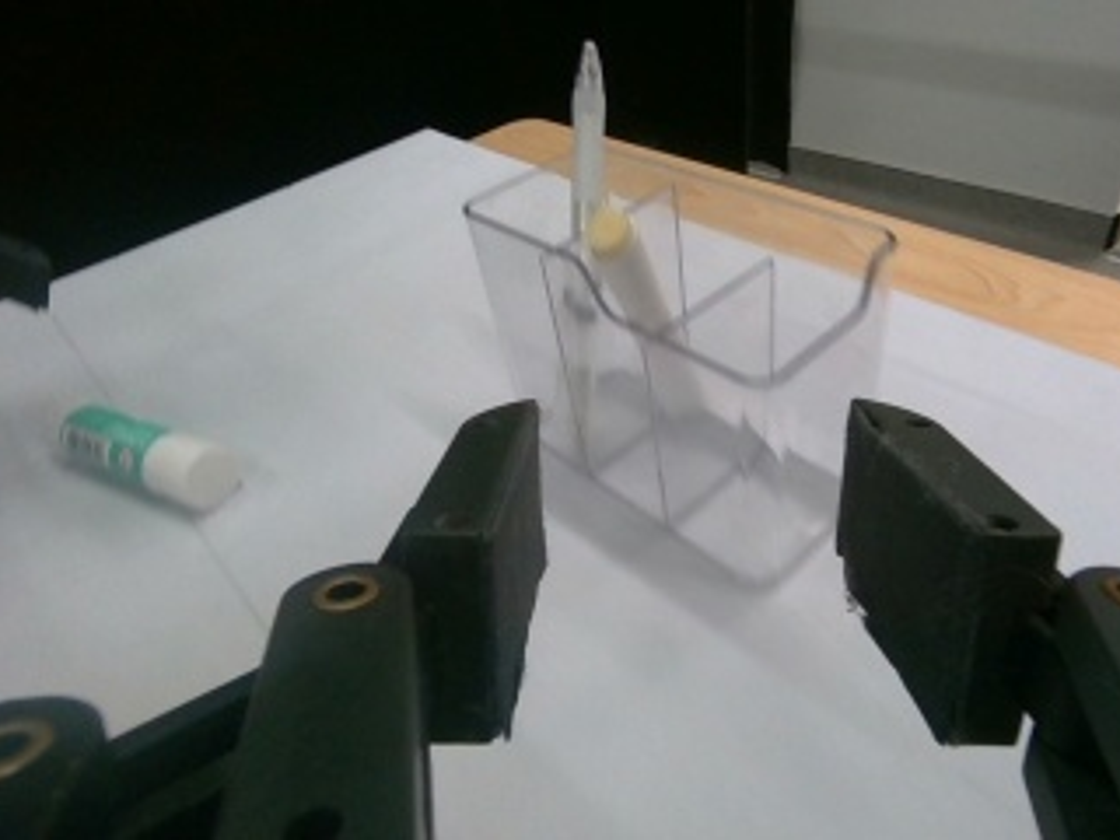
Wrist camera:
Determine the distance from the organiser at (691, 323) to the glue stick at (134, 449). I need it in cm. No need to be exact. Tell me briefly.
Best guess: 23 cm.
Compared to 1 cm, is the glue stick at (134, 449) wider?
yep
